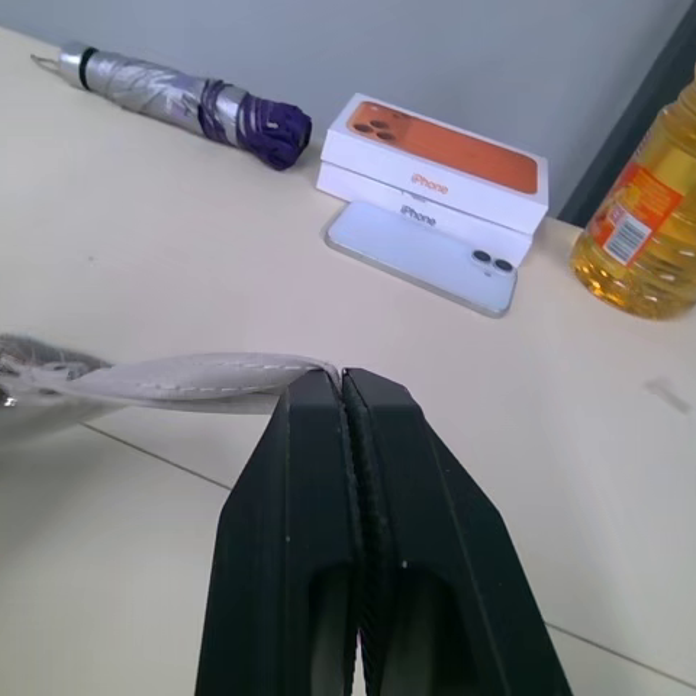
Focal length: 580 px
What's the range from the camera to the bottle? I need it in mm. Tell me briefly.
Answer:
The scene depth at the bottle is 409mm.
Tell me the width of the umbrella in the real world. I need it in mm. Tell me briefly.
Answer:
Edge to edge, the umbrella spans 46mm.
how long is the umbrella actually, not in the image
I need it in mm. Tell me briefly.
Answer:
Judging from the image, the umbrella is about 255mm long.
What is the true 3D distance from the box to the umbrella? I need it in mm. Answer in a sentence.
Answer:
The actual distance between the box and the umbrella is close to 247mm.
